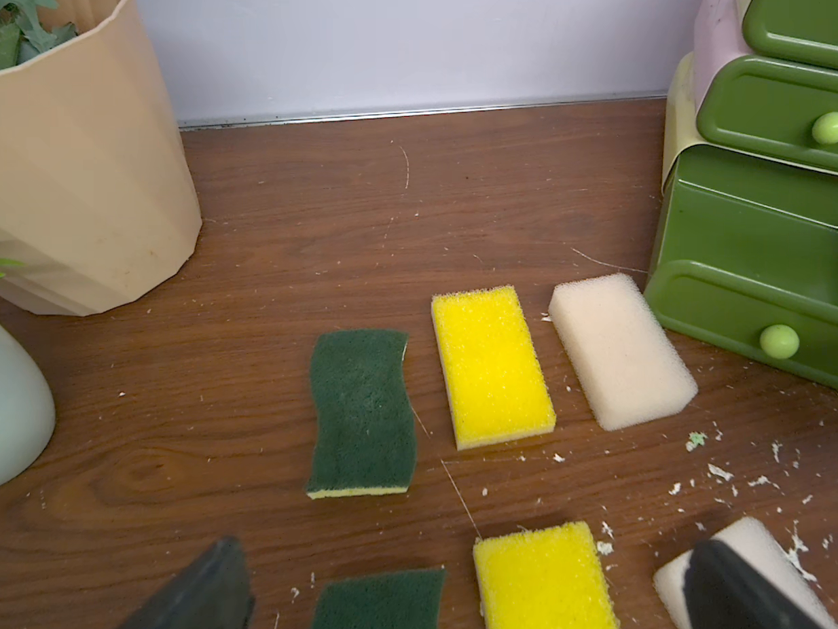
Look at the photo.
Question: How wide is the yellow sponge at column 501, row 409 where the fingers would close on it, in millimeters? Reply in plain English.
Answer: It's about 68 millimetres across.

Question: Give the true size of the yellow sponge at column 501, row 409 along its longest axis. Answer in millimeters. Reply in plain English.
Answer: I make the yellow sponge at column 501, row 409 about 111 millimetres.

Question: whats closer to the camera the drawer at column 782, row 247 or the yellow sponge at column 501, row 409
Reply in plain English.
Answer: The yellow sponge is closer.

